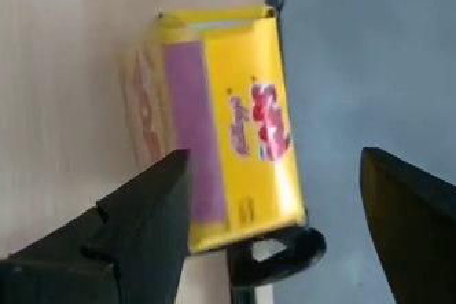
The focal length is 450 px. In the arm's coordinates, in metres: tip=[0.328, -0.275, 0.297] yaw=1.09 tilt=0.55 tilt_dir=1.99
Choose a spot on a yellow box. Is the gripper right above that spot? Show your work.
Yellow box: at (205, 88)
Spot straight below the gripper: (241, 158)
Error right in the picture ~ -0.012 m
Error up in the picture ~ 0.021 m
Picture right, in the arm's axes = (cos(yaw), sin(yaw)) = (cos(1.09), sin(1.09)) = (0.462, 0.887)
Picture up, in the arm's axes = (-sin(yaw), cos(yaw)) = (-0.887, 0.462)
Move = error right * picture right + error up * picture up = -0.012 * (0.462, 0.887) + 0.021 * (-0.887, 0.462) = (-0.024, -0.001) m
New position = tip + move = (0.328, -0.275) + (-0.024, -0.001) = (0.304, -0.276) m
Length of the move = sqrt((-0.024)**2 + (-0.001)**2) = 0.024 m
Lined up (within 0.02 m)? 0.024 >= 0.02, so no
